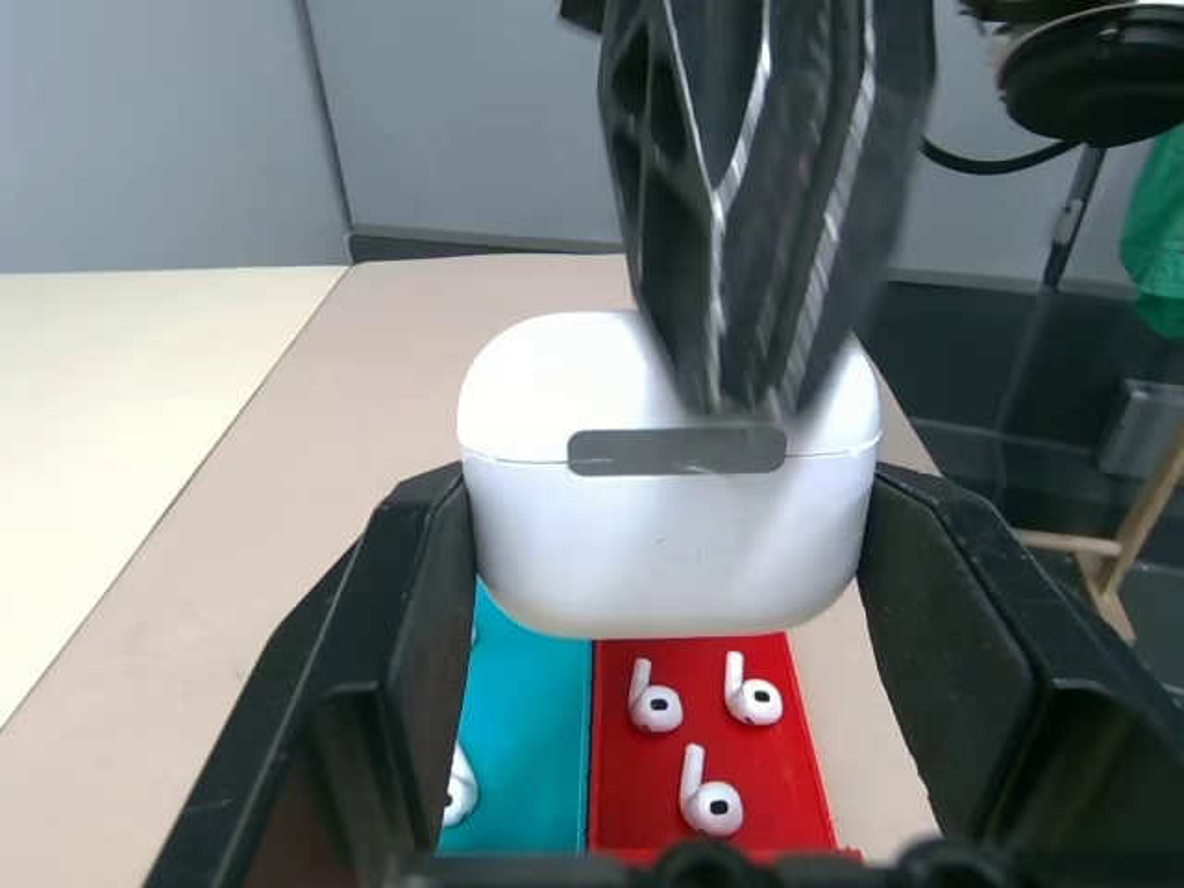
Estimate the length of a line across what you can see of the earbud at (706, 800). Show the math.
Real size: about 2.3 cm
Edge pixels: (683, 770), (732, 833)
Size in the image = sqrt((732 - 683)^2 + (833 - 770)^2) = 80 px
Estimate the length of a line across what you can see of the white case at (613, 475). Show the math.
Real size: about 4.8 cm
Edge pixels: (465, 475), (872, 475)
Size in the image = 872 - 465 = 407 px
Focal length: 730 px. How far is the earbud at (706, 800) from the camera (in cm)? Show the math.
Depth = focal length * real size / size in the image = 730 * 2.3 / 80 = 21.0 cm
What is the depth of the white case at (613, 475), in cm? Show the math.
Depth = focal length * real size / size in the image = 730 * 4.8 / 407 = 8.6 cm
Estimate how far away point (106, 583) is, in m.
0.329
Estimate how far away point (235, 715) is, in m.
0.061
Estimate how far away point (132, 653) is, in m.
0.297
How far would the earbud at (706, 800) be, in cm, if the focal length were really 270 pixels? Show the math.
Depth = focal length * real size / size in the image = 270 * 2.3 / 80 = 7.8 cm
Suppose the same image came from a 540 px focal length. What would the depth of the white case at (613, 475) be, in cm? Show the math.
Depth = focal length * real size / size in the image = 540 * 4.8 / 407 = 6.4 cm
